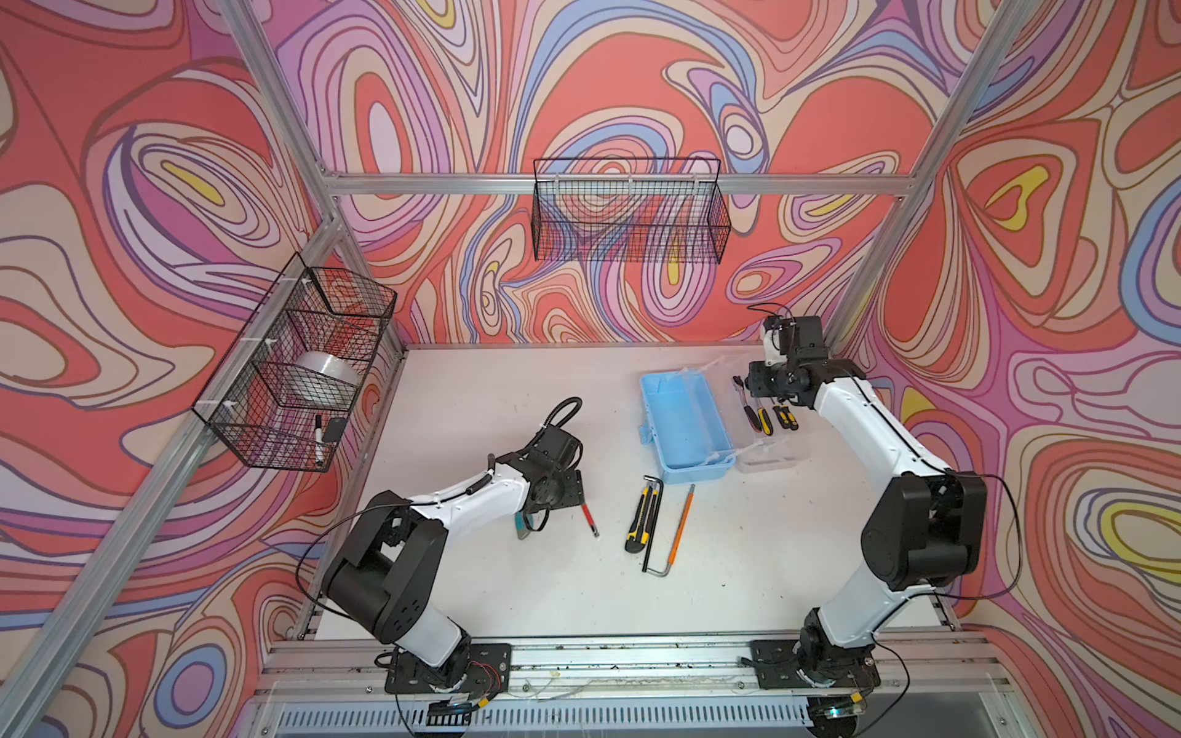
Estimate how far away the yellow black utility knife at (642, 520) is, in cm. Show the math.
Edges: (633, 553), (652, 488)
True size ≈ 13.9 cm
Apparent size = √((652 − 633)² + (553 − 488)²) = 68 px
Focal length ≈ 450 px
Depth = focal length × true size / apparent size = 450 × 13.9 / 68 = 92.0 cm
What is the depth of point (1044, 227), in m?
0.674
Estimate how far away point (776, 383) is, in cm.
76.8
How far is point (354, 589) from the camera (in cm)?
45.2
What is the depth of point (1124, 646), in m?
0.574
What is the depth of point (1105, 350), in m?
0.593
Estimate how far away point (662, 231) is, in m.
1.037
